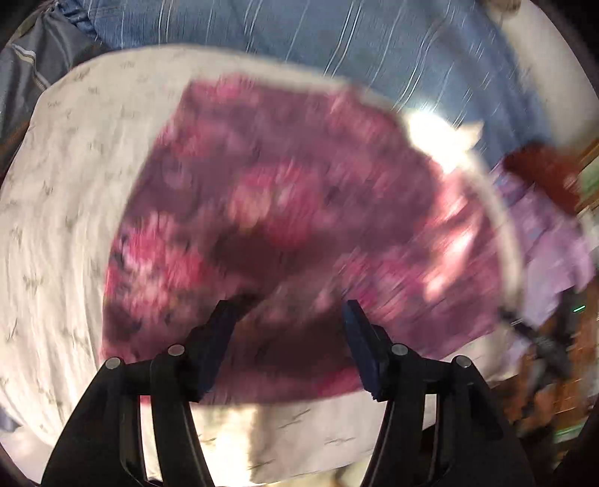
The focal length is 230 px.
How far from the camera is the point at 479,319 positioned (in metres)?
0.191

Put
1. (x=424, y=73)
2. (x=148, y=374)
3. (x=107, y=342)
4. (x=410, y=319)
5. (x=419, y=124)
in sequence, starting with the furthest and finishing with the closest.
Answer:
(x=419, y=124) > (x=424, y=73) > (x=410, y=319) > (x=107, y=342) > (x=148, y=374)

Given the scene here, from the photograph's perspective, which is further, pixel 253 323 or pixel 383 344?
pixel 253 323

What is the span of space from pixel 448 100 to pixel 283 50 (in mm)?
328

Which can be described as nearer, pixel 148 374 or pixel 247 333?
pixel 148 374

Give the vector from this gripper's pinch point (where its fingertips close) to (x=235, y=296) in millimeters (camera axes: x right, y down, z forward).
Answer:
(-30, -6, -5)

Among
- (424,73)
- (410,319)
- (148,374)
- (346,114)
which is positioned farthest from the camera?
(424,73)

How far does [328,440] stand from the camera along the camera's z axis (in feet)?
0.399

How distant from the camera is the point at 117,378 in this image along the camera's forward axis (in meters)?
0.054

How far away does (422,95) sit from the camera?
1.011 feet

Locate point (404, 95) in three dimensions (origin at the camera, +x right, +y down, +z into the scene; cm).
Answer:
(20.7, -27.0, 31.3)

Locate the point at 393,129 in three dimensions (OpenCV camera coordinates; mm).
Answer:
(125, -140, 233)

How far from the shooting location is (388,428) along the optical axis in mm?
43

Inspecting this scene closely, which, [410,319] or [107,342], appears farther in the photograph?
[410,319]

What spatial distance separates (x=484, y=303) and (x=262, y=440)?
277 mm

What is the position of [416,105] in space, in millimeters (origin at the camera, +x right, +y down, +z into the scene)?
(238, -263, 324)

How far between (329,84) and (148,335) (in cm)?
36.8

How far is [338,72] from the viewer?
0.284 m

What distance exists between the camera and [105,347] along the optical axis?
90 mm

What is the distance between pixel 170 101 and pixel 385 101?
343 millimetres

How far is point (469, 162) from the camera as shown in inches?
15.02

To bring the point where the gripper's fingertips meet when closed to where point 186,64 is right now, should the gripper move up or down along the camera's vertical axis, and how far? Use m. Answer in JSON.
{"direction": "up", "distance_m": 0.254}

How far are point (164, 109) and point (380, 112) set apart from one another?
0.809 ft

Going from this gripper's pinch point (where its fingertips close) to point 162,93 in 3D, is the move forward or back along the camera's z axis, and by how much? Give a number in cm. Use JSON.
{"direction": "forward", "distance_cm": 4.3}

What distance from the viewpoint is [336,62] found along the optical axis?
0.890ft

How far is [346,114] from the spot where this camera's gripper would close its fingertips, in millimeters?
204

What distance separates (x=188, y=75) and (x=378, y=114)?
233mm
